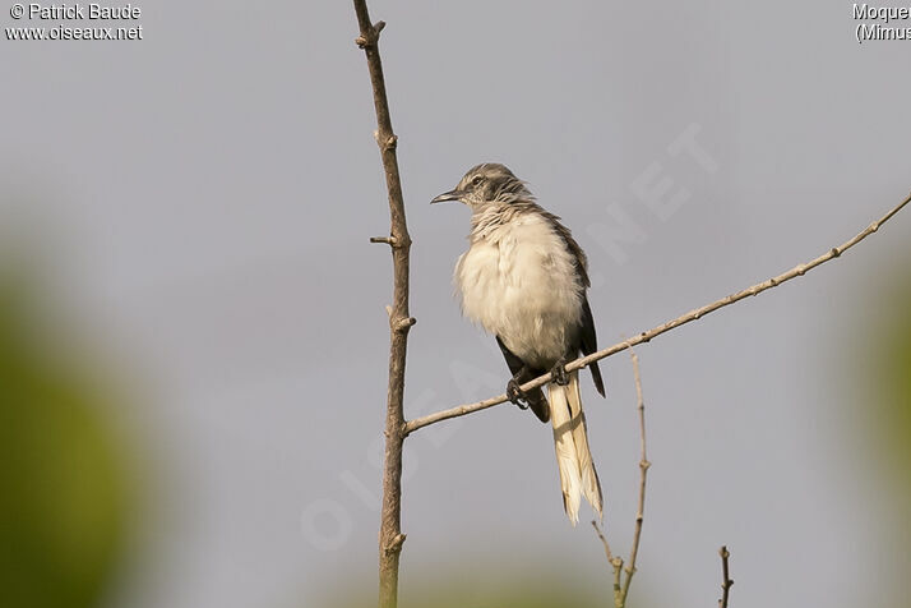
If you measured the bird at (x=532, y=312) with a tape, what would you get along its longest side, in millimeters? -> 220
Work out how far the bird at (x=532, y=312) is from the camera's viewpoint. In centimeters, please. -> 90.7
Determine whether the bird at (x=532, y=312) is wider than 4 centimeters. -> yes
